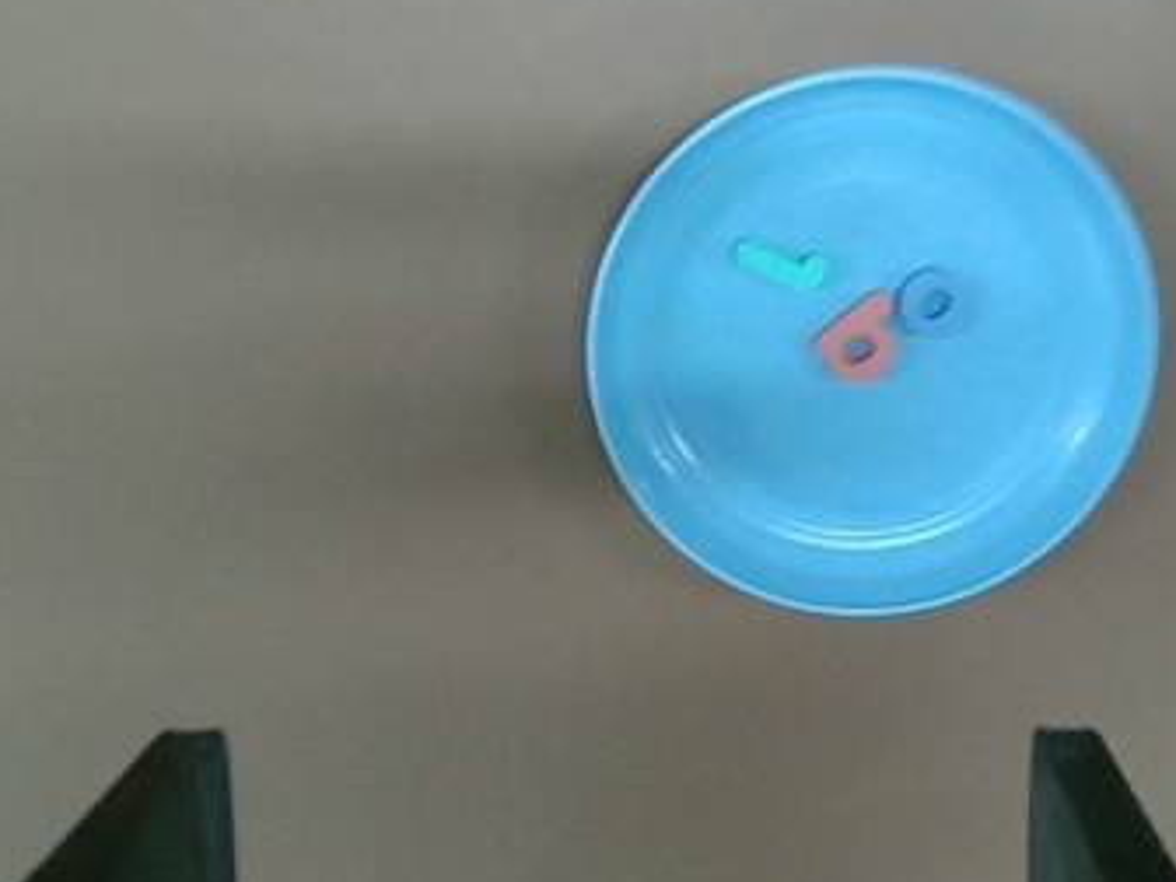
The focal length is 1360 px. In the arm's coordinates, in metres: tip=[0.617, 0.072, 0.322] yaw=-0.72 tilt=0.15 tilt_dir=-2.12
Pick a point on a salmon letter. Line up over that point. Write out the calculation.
Salmon letter: pixel (862, 337)
Where the gripper would land: (667, 218)
Offset right in the picture ≈ 0.068 m
Offset up in the picture ≈ -0.048 m
Picture right, in the arm's axes = (cos(yaw), sin(yaw)) = (cos(-0.72), sin(-0.72)) = (0.752, -0.659)
Picture up, in the arm's axes = (-sin(yaw), cos(yaw)) = (0.659, 0.752)
Move = offset right · picture right + offset up · picture up = 0.068 · (0.752, -0.659) + (-0.048) · (0.659, 0.752) = (0.020, -0.081) m
New position = tip + move = (0.617, 0.072) + (0.020, -0.081) = (0.637, -0.009) m
Distance to move = √(0.020² + (-0.081)²) = 0.083 m
Already lined up (within 0.02 m)? 0.083 ≥ 0.02, so no
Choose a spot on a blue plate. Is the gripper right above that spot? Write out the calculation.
Blue plate: pixel (1023, 442)
Where the gripper would land: (667, 218)
Offset right in the picture ≈ 0.127 m
Offset up in the picture ≈ -0.088 m
Picture right, in the arm's axes = (cos(yaw), sin(yaw)) = (cos(-0.72), sin(-0.72)) = (0.752, -0.659)
Picture up, in the arm's axes = (-sin(yaw), cos(yaw)) = (0.659, 0.752)
Move = offset right · picture right + offset up · picture up = 0.127 · (0.752, -0.659) + (-0.088) · (0.659, 0.752) = (0.038, -0.150) m
New position = tip + move = (0.617, 0.072) + (0.038, -0.150) = (0.655, -0.078) m
Distance to move = √(0.038² + (-0.150)²) = 0.155 m
Lined up (within 0.02 m)? 0.155 ≥ 0.02, so no
